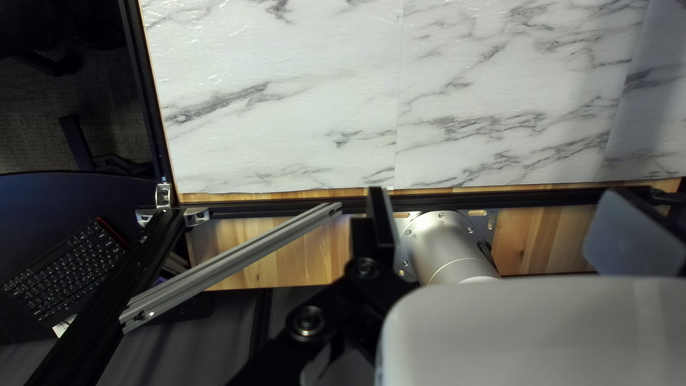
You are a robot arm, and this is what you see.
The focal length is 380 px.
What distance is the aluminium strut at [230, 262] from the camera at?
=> 409 mm
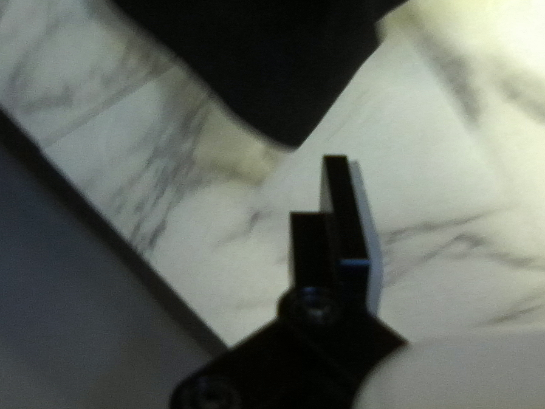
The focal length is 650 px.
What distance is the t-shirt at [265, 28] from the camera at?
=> 211 mm
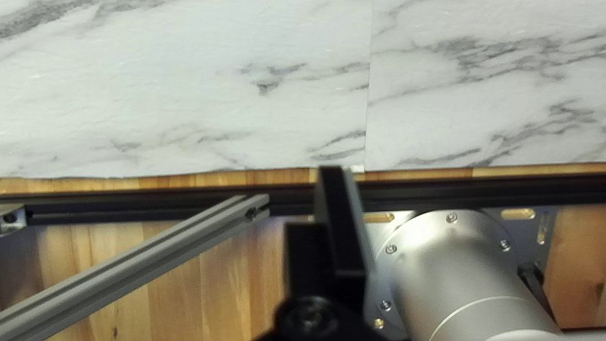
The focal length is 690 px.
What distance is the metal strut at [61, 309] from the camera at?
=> 401 mm
